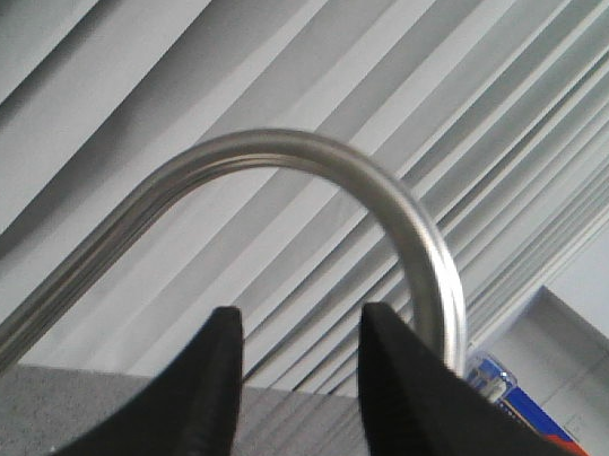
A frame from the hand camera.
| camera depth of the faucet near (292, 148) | 28.9cm. |
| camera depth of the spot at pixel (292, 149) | 28.9cm. |
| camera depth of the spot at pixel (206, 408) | 8.9cm. |
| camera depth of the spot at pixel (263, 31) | 49.2cm. |
